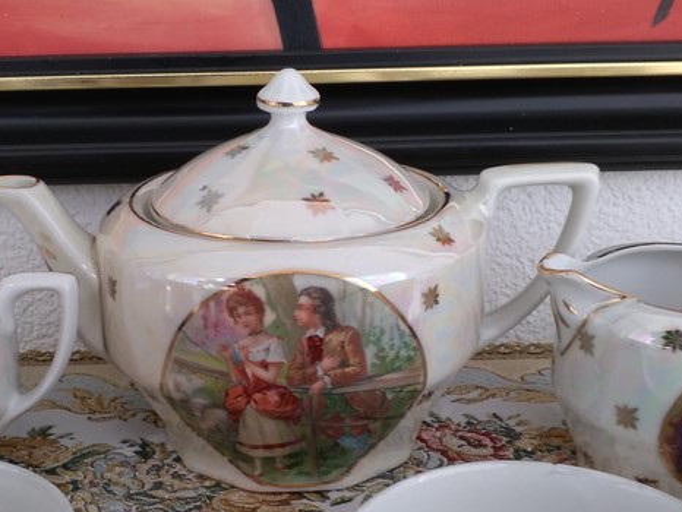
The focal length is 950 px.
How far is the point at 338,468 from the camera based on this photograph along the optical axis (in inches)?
18.7

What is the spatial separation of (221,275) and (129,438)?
0.54ft

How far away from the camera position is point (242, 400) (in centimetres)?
44

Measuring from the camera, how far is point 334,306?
1.39 feet

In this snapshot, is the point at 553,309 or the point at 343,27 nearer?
the point at 553,309

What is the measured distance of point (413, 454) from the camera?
516mm

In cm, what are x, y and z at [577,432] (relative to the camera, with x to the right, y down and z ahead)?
(12, 9, 48)

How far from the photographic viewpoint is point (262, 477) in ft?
1.56

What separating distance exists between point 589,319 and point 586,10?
213 mm

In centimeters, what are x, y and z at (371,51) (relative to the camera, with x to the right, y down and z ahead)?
(2, -12, 57)

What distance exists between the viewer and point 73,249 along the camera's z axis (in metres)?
0.48

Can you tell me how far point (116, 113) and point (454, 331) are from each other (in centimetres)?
25

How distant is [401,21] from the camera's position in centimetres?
56

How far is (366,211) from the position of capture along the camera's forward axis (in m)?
0.45

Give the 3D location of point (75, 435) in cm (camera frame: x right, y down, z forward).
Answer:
(-15, 10, 54)

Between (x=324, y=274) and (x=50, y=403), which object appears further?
(x=50, y=403)

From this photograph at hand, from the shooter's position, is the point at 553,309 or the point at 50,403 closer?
the point at 553,309

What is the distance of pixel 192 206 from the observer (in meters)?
0.45

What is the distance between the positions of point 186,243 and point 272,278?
46mm

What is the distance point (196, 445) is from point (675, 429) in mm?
234

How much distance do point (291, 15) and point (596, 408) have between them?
28 cm
